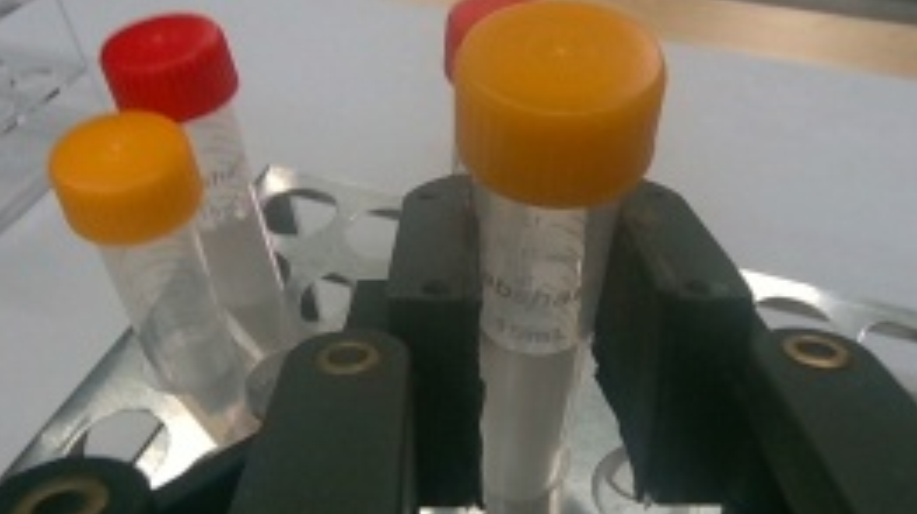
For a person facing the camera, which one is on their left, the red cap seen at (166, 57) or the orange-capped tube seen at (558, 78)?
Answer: the orange-capped tube
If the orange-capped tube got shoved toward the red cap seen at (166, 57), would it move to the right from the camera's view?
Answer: no
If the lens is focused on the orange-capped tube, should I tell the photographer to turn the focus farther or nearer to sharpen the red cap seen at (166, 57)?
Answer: farther
